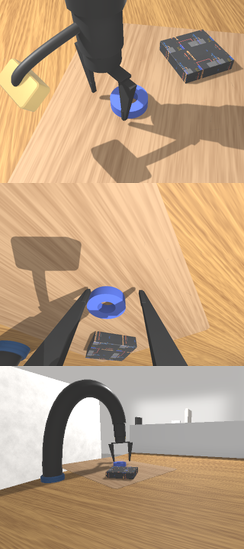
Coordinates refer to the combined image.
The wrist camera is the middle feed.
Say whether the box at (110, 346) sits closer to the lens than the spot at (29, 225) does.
no
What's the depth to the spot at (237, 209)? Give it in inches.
It's 5 in away.
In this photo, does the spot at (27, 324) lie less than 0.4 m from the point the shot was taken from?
yes
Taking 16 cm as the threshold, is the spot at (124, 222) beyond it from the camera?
no
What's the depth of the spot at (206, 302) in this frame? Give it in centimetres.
The spot at (206, 302) sits about 21 cm away.
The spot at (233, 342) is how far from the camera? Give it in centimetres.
Close to 34 cm.
